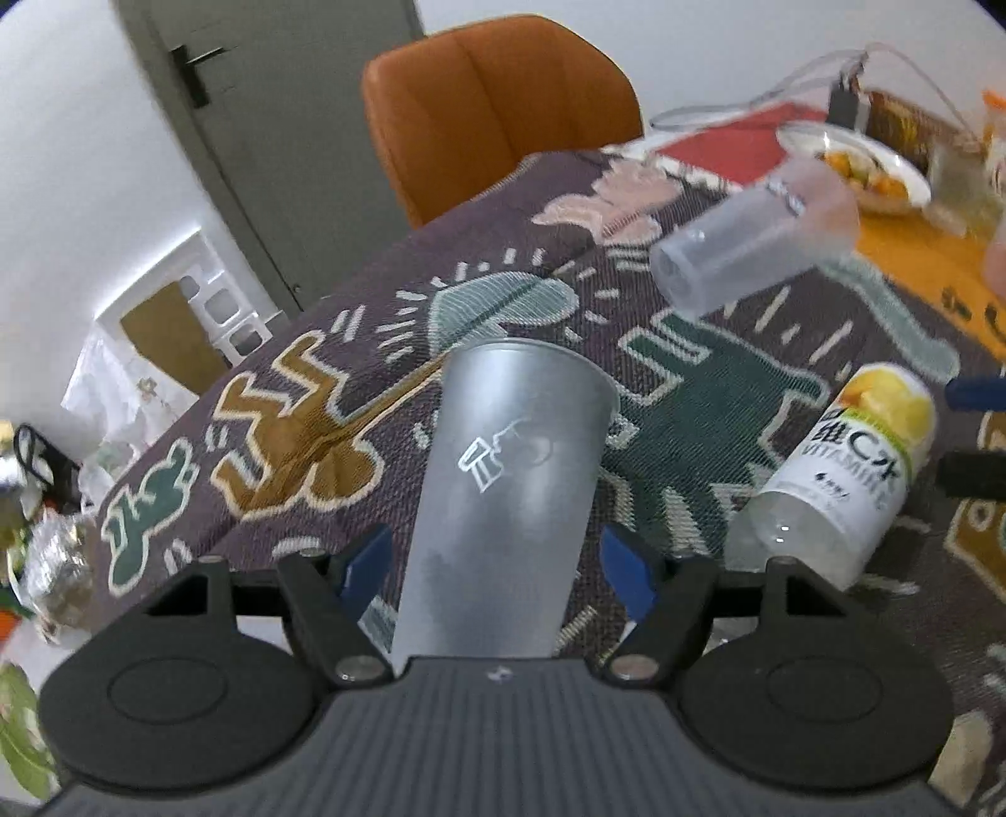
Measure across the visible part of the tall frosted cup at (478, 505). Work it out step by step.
Real span: about 6.6 cm
Endpoints: (420, 495), (587, 526)
Span in pixels = sqrt((587 - 420)^2 + (526 - 495)^2) = 170 px
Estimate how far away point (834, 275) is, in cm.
27.5
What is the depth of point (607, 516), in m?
0.225
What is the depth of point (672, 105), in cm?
81.8
